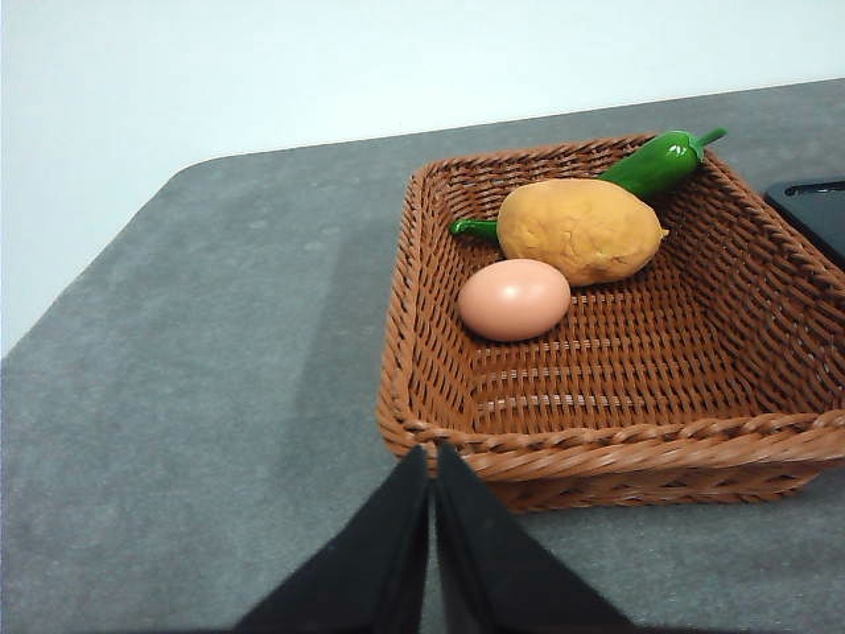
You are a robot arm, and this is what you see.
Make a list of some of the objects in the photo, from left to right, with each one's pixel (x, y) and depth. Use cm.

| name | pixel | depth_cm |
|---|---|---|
| brown egg | [511, 300] | 30.2 |
| yellow squash | [590, 230] | 32.3 |
| green pepper | [664, 160] | 36.3 |
| brown wicker basket | [716, 370] | 29.1 |

